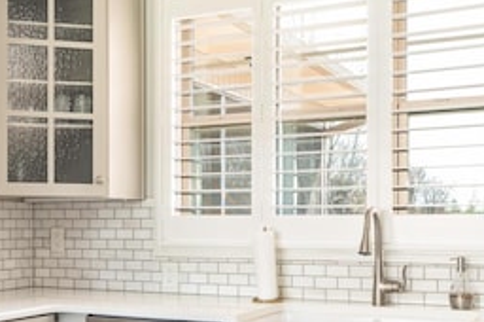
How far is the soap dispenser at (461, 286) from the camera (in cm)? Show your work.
Edges: (461, 255), (461, 310)
Actual span ≈ 20.6 cm
Span in the image = 310 - 255 = 55 px
Focal length ≈ 830 px
Depth = focal length * actual span / span in the image = 830 * 20.6 / 55 = 310.9 cm
